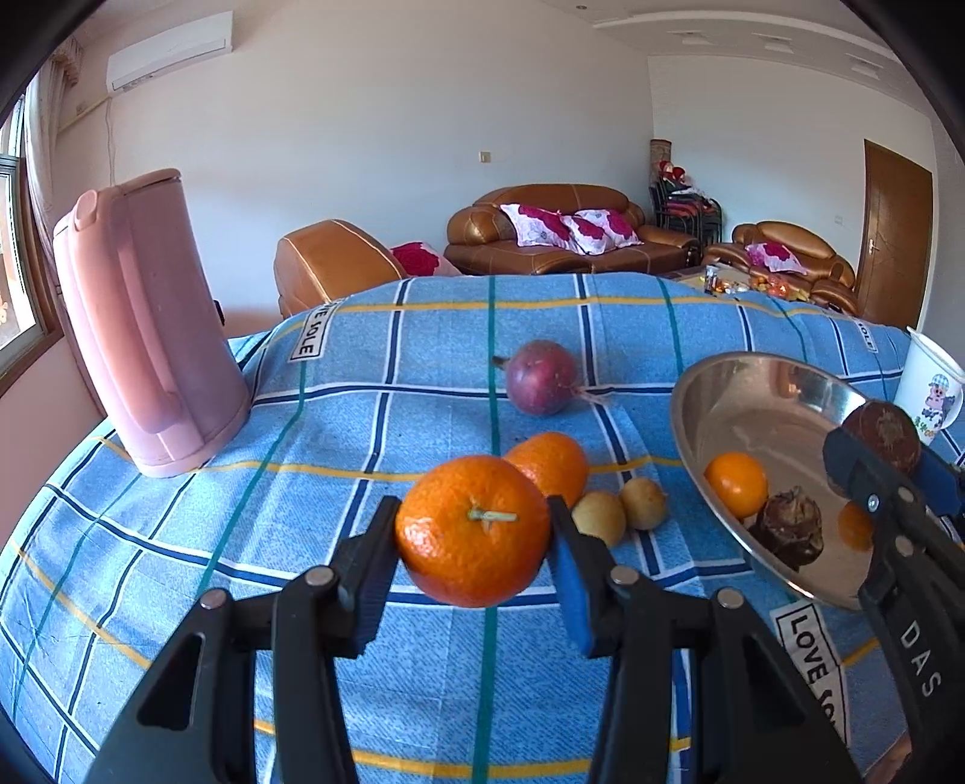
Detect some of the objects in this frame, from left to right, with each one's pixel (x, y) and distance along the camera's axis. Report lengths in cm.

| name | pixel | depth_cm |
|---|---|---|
| brown leather armchair | [326, 261] | 105.8 |
| pink and white pillow | [417, 259] | 176.1 |
| brown leather sofa | [482, 239] | 221.7 |
| pink and white pillow | [534, 226] | 210.4 |
| red onion | [542, 376] | 22.9 |
| pink and white pillow | [592, 240] | 220.8 |
| pink and white pillow | [612, 222] | 246.8 |

